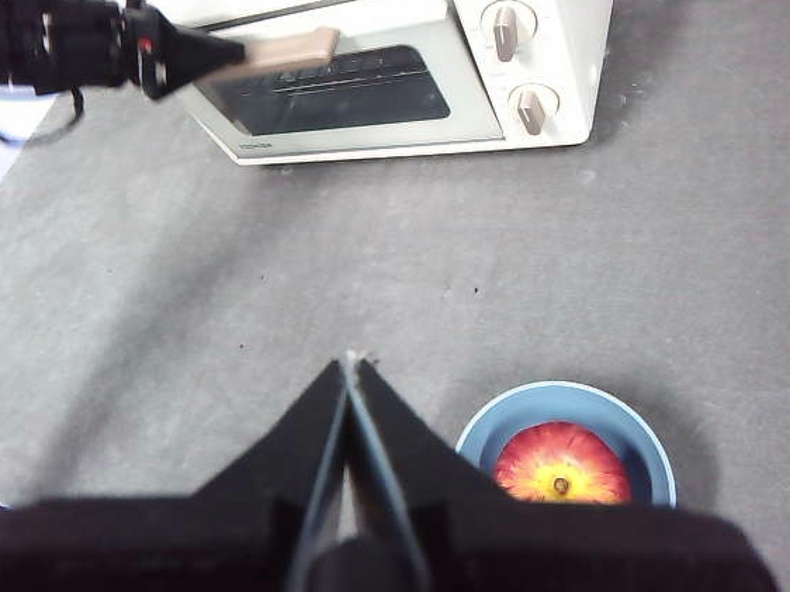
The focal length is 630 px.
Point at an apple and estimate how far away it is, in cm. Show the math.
Position in the image: (554, 461)
Edge pixels: (498, 460), (620, 463)
Span in pixels = √((620 − 498)² + (463 − 460)²) = 122 px
Physical span ≈ 6.4 cm
Distance from the camera = focal length × physical span / span in pixels = 630 × 6.4 / 122 = 33.0 cm
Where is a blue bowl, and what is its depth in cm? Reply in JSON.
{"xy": [539, 402], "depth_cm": 39.1}
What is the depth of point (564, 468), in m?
0.343
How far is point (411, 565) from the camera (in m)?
0.071
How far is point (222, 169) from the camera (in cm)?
72.7
